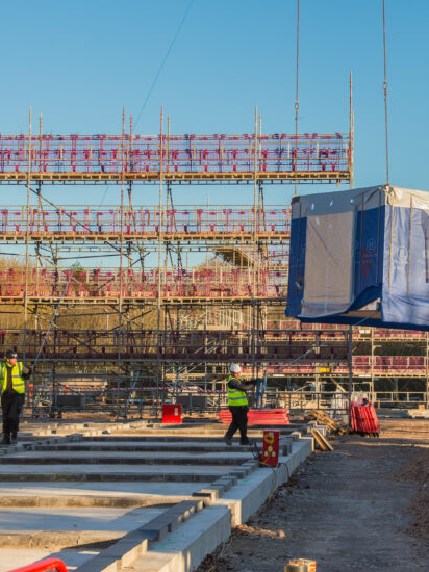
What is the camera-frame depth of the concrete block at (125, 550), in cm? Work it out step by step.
Opposite edges: (96, 556), (148, 540)
Real span across the line of sight ≈ 40.5 cm
Apparent span = sqrt((148 - 96)^2 + (556 - 540)^2) = 54 px
Focal length ≈ 860 px
Depth = focal length * real span / apparent span = 860 * 40.5 / 54 = 645.0 cm
